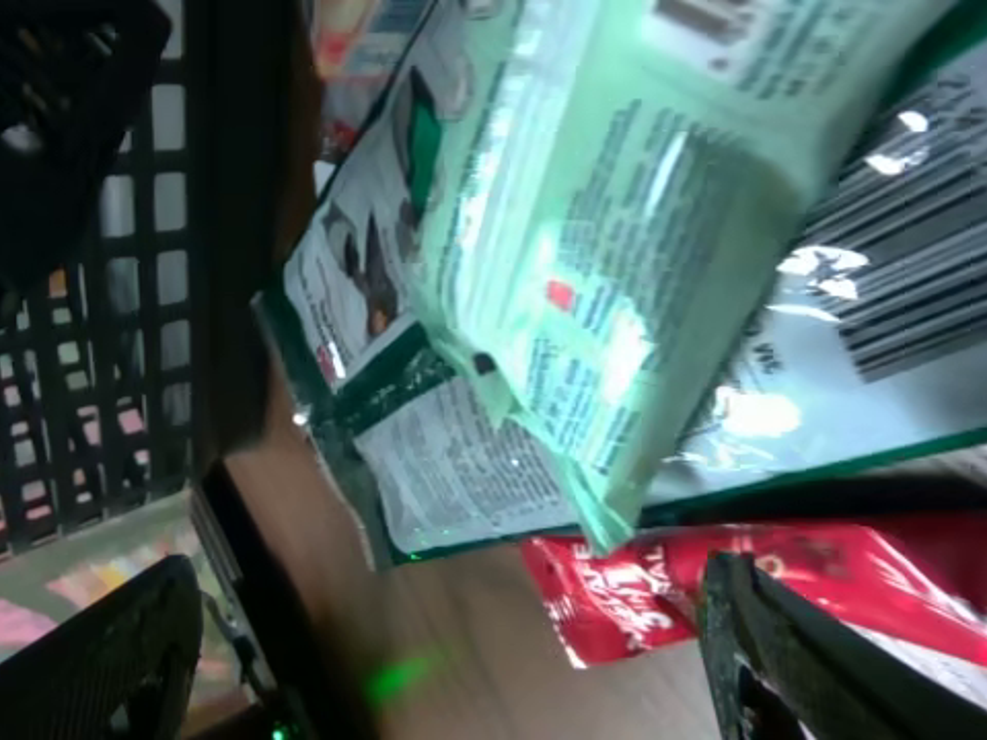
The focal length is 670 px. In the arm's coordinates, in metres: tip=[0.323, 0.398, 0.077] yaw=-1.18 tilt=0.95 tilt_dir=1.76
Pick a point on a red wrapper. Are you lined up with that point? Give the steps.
Red wrapper: pixel (975, 584)
Going straight down, the gripper lands at: (756, 469)
Error right in the picture ≈ 0.042 m
Error up in the picture ≈ -0.004 m
Picture right, in the arm's axes = (cos(yaw), sin(yaw)) = (cos(-1.18), sin(-1.18)) = (0.381, -0.925)
Picture up, in the arm's axes = (-sin(yaw), cos(yaw)) = (0.925, 0.381)
Move = error right × picture right + error up × picture up = 0.042 × (0.381, -0.925) + (-0.004) × (0.925, 0.381) = (0.012, -0.040) m
Target = tip + move = (0.323, 0.398) + (0.012, -0.040) = (0.335, 0.358) m
Distance to move = √(0.012² + (-0.040)²) = 0.042 m
Lined up (within 0.02 m)? 0.042 ≥ 0.02, so no
